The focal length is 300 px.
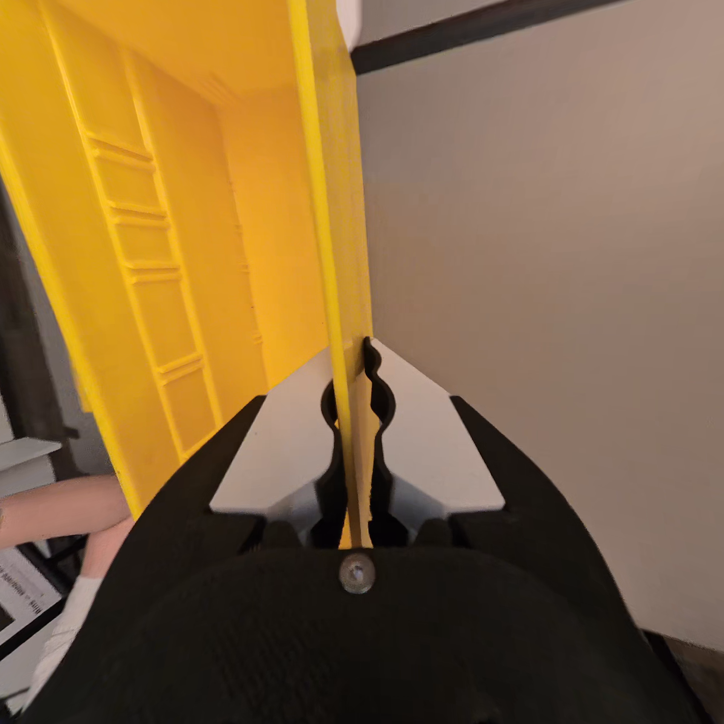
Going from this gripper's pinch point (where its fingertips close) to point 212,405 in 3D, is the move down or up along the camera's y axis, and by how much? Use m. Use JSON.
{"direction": "down", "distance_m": 0.038}

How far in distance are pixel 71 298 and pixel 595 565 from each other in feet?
0.55

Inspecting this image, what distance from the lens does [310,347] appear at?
7.78 inches

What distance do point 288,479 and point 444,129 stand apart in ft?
1.14

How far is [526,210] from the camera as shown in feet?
0.93

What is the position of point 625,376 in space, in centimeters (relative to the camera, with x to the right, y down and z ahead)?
(24.6, 1.3, 28.4)

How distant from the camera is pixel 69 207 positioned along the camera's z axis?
109mm

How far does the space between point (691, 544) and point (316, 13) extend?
47.9cm

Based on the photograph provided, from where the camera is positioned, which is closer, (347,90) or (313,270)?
(347,90)

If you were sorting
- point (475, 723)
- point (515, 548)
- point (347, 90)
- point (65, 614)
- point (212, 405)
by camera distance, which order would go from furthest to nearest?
1. point (65, 614)
2. point (212, 405)
3. point (347, 90)
4. point (515, 548)
5. point (475, 723)

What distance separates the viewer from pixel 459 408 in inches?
3.56

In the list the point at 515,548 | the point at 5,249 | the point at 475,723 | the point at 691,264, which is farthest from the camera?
the point at 5,249

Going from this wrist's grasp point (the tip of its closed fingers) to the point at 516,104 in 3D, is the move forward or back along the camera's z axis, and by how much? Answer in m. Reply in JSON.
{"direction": "forward", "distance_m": 0.115}

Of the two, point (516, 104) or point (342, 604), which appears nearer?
point (342, 604)

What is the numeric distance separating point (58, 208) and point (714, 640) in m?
0.61

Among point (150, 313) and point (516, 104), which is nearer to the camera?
point (150, 313)

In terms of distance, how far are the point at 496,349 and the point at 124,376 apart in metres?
0.31

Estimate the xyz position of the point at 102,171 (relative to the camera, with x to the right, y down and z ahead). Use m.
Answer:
(-0.100, -0.074, 0.117)

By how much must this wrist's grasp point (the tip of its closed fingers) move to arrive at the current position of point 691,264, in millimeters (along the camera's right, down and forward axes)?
(275, -68, 98)

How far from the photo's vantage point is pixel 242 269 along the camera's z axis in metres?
0.18

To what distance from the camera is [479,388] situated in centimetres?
33.2

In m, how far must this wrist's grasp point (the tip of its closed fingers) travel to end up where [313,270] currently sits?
0.06

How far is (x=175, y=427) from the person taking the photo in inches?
5.92

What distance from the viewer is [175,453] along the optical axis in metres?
0.15

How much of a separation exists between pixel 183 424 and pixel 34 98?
0.13 m

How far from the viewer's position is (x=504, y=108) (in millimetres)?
271

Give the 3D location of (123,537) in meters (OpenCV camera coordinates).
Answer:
(-0.395, 0.291, 0.504)
